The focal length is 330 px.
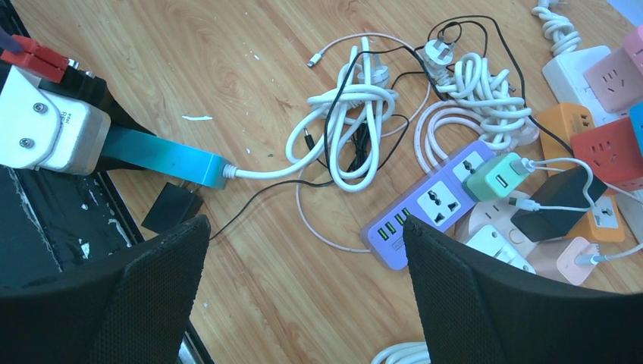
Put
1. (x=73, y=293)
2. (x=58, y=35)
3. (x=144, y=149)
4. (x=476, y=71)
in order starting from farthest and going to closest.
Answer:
(x=58, y=35) → (x=476, y=71) → (x=144, y=149) → (x=73, y=293)

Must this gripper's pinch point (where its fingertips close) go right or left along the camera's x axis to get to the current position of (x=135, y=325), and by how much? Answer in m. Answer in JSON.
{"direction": "left", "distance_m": 0.044}

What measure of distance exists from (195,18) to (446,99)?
0.333 m

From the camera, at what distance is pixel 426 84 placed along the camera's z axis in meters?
0.411

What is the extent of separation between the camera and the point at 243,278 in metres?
0.321

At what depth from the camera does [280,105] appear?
15.13 inches

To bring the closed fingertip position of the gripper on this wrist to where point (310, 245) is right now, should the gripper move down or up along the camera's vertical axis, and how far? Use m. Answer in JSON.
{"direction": "down", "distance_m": 0.048}

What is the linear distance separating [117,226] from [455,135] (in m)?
0.388

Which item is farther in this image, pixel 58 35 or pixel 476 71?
pixel 58 35

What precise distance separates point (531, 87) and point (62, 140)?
49.6cm

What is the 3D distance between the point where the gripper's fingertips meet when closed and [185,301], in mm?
58

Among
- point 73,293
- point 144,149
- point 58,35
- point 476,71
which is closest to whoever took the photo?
point 73,293

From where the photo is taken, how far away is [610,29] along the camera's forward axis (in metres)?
0.465

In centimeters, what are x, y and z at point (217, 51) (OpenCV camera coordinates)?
(-12.5, -15.8, 40.0)

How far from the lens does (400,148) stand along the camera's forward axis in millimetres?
380

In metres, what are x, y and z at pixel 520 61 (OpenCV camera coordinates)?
(0.272, -0.160, 0.435)

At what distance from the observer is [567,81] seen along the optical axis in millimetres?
397

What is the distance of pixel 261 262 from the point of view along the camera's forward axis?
0.327 meters

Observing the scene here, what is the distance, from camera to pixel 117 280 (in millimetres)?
80

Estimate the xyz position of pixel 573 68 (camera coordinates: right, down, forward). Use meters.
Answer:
(0.316, -0.138, 0.400)

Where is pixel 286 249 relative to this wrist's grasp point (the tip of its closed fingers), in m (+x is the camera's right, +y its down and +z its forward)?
(-0.026, 0.052, 0.184)

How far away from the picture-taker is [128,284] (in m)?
0.085

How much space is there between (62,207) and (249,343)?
0.234 m

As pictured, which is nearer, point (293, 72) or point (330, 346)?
point (330, 346)

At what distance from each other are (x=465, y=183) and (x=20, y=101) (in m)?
0.338

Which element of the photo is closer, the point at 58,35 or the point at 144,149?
the point at 144,149

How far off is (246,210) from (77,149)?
0.179m
